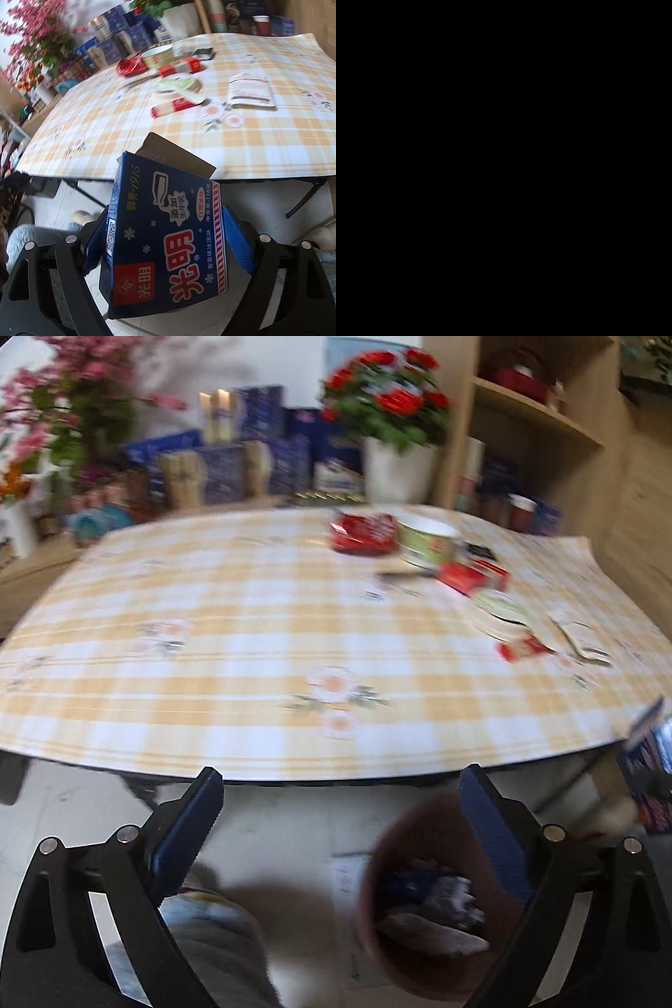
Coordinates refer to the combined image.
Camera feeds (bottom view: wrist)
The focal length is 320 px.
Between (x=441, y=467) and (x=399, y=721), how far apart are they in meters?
0.642

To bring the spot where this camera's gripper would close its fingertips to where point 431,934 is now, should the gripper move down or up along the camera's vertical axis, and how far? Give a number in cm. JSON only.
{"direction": "down", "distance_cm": 30.9}

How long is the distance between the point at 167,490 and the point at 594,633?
1006 mm

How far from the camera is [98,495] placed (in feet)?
1.644

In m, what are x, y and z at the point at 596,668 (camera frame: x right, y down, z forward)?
(0.320, -0.007, 0.294)

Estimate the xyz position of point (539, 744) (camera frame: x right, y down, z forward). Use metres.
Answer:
(0.165, 0.058, 0.216)

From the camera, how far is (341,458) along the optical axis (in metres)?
0.747

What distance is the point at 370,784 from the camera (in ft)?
0.659

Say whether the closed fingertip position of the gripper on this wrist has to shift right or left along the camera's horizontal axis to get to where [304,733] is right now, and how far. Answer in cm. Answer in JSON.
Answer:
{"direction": "left", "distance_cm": 2.3}

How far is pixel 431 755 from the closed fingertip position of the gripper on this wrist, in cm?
10.4

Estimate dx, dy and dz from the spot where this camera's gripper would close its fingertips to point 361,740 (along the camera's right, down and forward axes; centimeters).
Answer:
(1.7, 0.9, 8.5)

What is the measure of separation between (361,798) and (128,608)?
596 millimetres

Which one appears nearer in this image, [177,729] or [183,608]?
[177,729]

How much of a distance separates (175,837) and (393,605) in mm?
313

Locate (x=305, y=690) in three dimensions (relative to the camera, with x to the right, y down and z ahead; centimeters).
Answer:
(-2.4, 1.4, 24.3)

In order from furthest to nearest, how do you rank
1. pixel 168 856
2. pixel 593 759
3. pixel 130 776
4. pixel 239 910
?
pixel 593 759
pixel 239 910
pixel 130 776
pixel 168 856

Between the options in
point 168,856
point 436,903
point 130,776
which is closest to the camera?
point 168,856

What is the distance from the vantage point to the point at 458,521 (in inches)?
24.05

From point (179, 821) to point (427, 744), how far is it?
0.179 m

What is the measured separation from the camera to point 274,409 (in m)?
0.582

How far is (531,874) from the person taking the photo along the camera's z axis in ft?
0.175

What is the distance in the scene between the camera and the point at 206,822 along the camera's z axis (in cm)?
8.5

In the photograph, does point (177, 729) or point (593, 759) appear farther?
point (593, 759)

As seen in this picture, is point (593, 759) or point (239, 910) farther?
point (593, 759)

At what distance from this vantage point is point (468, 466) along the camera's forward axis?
1.872 feet

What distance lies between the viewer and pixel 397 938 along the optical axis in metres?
0.309

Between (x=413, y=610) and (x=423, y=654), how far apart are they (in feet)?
0.231
